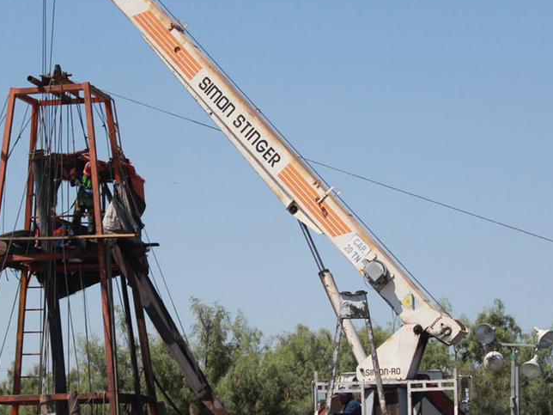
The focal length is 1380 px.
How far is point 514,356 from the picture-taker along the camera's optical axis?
107 ft

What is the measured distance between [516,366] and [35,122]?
13.2 metres

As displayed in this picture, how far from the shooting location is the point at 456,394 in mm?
19805

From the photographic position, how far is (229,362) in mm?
44150

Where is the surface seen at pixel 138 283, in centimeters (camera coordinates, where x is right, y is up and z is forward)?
(-253, -140, 2524)

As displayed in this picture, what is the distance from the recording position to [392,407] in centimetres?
2171

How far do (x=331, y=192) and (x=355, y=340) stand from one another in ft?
8.38

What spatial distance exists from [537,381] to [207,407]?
33.7 metres

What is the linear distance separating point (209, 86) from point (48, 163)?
3.62 m

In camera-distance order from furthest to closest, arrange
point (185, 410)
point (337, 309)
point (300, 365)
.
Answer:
point (300, 365), point (185, 410), point (337, 309)

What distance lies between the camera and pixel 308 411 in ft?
144

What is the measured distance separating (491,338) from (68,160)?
858 centimetres

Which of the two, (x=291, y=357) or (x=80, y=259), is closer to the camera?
(x=80, y=259)

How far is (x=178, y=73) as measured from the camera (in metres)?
24.3

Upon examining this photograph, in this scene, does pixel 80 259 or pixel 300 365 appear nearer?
pixel 80 259

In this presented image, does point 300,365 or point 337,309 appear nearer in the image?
point 337,309

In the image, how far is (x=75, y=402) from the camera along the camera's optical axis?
2273 centimetres

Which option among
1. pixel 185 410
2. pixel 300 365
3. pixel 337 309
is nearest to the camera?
pixel 337 309

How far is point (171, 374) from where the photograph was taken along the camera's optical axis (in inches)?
1591

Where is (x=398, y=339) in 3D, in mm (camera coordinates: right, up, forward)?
(1957, -2131, 22158)

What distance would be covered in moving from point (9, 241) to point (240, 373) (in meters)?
19.1

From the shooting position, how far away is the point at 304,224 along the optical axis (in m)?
23.1

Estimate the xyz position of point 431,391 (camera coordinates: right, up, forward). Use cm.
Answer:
(236, -280, 2096)
